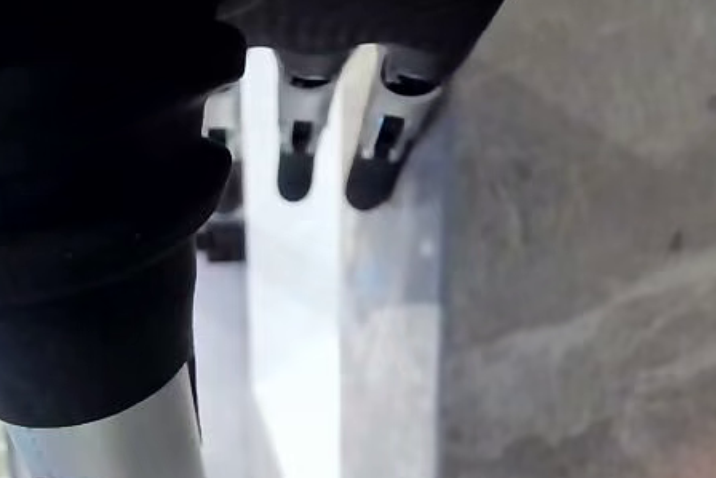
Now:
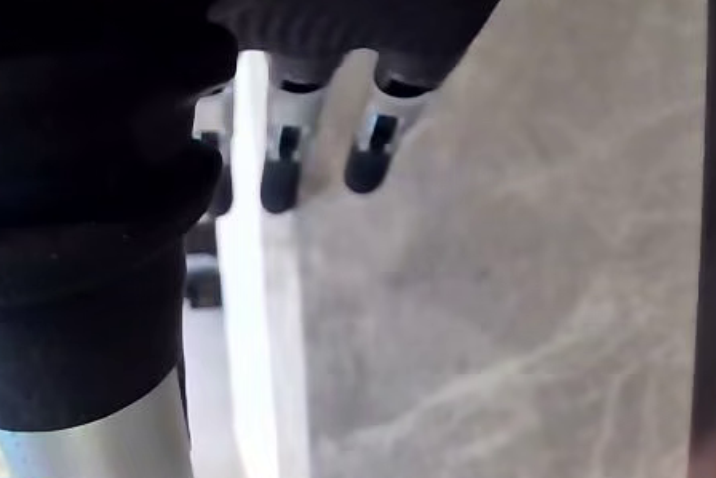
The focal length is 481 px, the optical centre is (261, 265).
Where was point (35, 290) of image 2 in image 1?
on the gripper
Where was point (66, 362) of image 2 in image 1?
on the gripper
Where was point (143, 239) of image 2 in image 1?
on the gripper
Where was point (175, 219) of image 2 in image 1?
on the gripper
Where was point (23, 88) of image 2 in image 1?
on the gripper
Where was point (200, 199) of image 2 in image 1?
on the gripper
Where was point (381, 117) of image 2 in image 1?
on the gripper
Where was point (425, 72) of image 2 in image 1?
on the gripper
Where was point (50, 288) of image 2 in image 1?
on the gripper
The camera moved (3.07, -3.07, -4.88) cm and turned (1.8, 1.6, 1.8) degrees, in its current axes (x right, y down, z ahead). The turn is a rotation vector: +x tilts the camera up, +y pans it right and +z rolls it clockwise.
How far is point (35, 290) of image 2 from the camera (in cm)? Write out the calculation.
Same point in image 1: it moves with the camera, so can't triangulate
Estimated depth ~ 5.4 cm
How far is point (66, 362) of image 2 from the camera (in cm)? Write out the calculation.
Same point in image 1: it moves with the camera, so can't triangulate
Estimated depth ~ 6.1 cm
